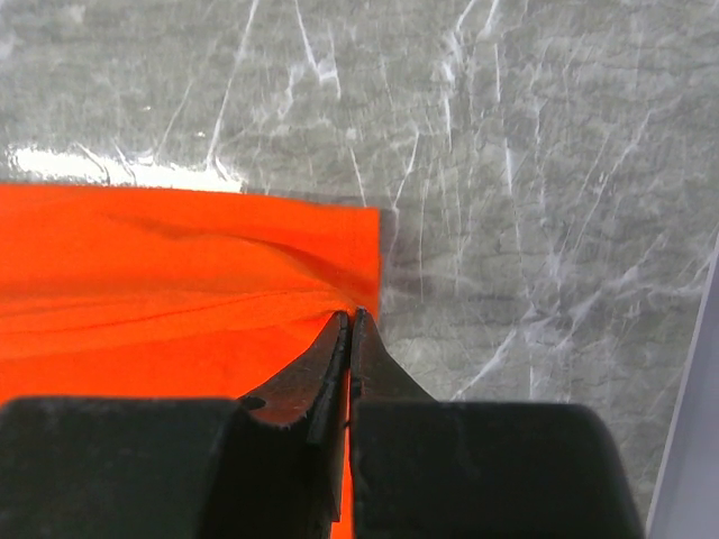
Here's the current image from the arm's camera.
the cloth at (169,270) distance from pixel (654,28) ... 26.7 centimeters
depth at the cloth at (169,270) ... 23.1 centimeters
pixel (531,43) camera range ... 20.7 centimeters
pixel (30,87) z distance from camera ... 21.0 centimeters
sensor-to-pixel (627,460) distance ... 23.5 centimeters
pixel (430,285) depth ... 22.2 centimeters
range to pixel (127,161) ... 21.4 centimeters
